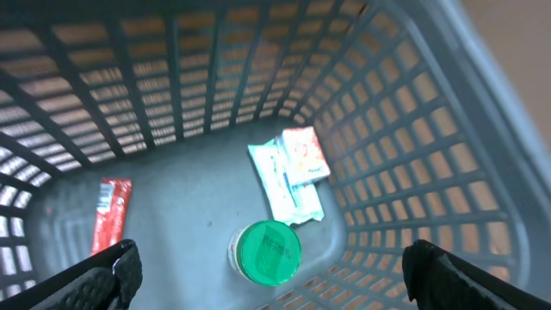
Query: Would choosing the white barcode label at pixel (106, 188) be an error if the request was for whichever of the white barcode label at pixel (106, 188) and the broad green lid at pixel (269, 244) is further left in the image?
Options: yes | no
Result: no
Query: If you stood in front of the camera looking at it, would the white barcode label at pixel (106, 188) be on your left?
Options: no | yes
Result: no
